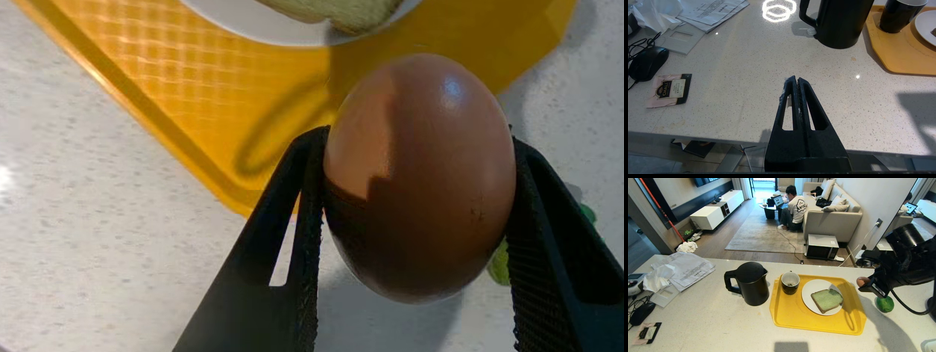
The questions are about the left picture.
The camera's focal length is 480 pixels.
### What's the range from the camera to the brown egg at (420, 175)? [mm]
86 mm

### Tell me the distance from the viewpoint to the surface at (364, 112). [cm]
9.3 cm

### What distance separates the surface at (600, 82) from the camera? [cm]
32.1 cm

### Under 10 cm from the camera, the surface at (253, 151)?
nope

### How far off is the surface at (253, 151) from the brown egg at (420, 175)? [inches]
9.7 in

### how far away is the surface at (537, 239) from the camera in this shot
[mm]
83 mm

